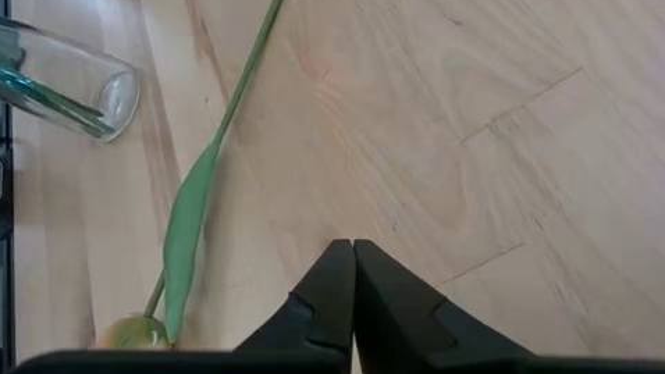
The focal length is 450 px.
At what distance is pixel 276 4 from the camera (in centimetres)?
24.9

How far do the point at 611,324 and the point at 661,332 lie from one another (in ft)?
0.040

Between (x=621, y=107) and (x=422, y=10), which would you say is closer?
(x=621, y=107)

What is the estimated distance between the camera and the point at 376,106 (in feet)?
0.662

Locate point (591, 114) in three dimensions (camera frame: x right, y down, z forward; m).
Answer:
(0.088, -0.025, 0.156)

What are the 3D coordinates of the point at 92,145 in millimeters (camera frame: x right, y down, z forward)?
(-175, -30, 318)

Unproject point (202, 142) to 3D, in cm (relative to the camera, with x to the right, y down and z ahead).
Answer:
(-7.6, -2.6, 25.8)

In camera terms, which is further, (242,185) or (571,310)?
(242,185)

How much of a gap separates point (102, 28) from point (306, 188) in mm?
269

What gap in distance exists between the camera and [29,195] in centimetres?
34.9

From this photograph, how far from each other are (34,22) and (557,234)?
19.89 inches

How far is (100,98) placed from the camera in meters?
0.318

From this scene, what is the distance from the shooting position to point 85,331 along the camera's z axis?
0.891ft

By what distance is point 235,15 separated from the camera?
276mm

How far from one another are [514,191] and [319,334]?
123 millimetres

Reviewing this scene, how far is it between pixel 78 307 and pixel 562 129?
289 millimetres

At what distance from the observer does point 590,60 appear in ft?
0.524

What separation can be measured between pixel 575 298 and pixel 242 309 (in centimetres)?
14.0

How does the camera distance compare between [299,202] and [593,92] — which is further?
[299,202]

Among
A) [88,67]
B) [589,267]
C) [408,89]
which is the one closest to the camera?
[589,267]

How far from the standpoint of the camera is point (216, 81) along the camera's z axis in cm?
26.9

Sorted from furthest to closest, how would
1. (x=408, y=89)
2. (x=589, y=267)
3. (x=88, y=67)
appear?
(x=88, y=67) > (x=408, y=89) > (x=589, y=267)

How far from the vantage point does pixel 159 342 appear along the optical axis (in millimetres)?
231
